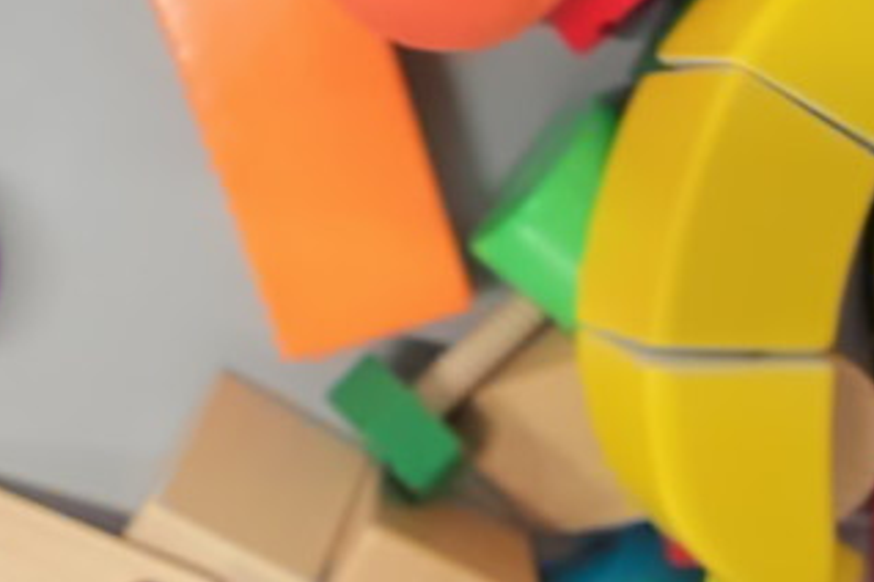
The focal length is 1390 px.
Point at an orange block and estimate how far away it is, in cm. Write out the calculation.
Pixel: (298, 91)
Endpoints: (217, 168), (411, 99)
Apparent size = √((411 − 217)² + (168 − 99)²) = 206 px
Actual size ≈ 4.5 cm
Distance = focal length × actual size / apparent size = 1390 × 4.5 / 206 = 30.4 cm
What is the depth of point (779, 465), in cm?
26.9
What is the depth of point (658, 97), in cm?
26.6
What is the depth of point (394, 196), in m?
0.303
